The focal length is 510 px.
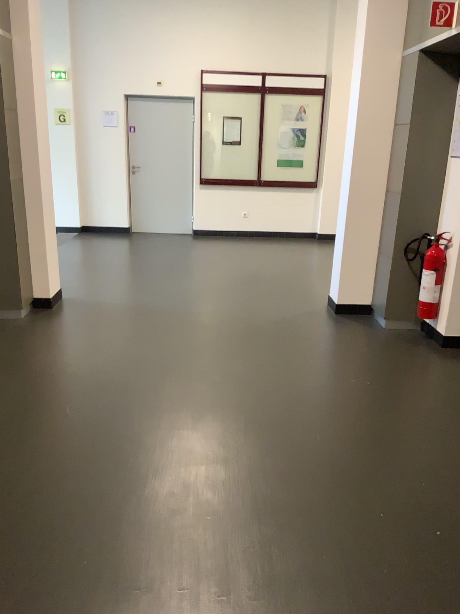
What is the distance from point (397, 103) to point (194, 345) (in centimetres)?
243

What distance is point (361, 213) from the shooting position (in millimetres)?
4266

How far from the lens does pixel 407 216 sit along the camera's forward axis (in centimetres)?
401

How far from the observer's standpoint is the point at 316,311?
4.56 meters

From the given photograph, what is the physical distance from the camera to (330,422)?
276 centimetres

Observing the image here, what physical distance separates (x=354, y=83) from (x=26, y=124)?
2.55m

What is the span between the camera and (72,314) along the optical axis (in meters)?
4.25

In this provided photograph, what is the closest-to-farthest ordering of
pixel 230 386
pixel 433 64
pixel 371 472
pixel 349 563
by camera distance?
1. pixel 349 563
2. pixel 371 472
3. pixel 230 386
4. pixel 433 64

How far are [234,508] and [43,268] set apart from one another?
3.01 m

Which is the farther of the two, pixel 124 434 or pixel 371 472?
pixel 124 434

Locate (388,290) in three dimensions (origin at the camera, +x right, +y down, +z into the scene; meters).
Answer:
(1.28, -0.12, 4.15)

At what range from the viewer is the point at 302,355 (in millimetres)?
3621

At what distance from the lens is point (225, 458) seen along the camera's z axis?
2.41m

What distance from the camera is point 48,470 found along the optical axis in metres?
2.28

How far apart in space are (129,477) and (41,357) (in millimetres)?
1484

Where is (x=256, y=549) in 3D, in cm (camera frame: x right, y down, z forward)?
(9, 89, 188)

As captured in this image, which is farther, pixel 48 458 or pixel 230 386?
pixel 230 386

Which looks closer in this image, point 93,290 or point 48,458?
point 48,458

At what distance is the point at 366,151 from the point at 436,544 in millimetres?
3068

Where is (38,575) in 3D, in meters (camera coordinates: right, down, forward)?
(-0.65, 0.92, 1.73)

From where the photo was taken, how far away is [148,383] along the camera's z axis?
122 inches

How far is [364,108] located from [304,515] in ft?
10.5

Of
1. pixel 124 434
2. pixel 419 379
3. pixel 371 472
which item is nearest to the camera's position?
pixel 371 472
